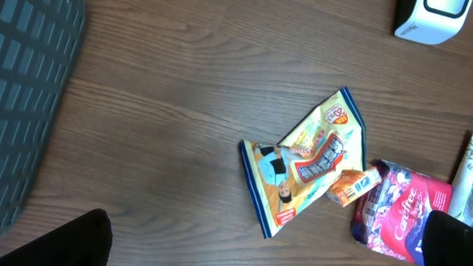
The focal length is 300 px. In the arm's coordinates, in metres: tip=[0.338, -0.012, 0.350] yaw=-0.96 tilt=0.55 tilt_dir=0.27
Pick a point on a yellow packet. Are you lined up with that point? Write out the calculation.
Yellow packet: pixel (292, 168)
Going straight down, the gripper lands at: (214, 157)
Gap right in the picture ≈ 0.106 m
Gap up in the picture ≈ -0.014 m
Picture right, in the arm's axes = (cos(yaw), sin(yaw)) = (cos(-0.96), sin(-0.96)) = (0.574, -0.819)
Picture up, in the arm's axes = (-sin(yaw), cos(yaw)) = (0.819, 0.574)
Move = gap right × picture right + gap up × picture up = 0.106 × (0.574, -0.819) + (-0.014) × (0.819, 0.574) = (0.049, -0.095) m
New position = tip + move = (0.338, -0.012) + (0.049, -0.095) = (0.387, -0.107) m
Length of the move = √(0.049² + (-0.095)²) = 0.107 m
Lined up (within 0.02 m)? 0.107 ≥ 0.02, so no
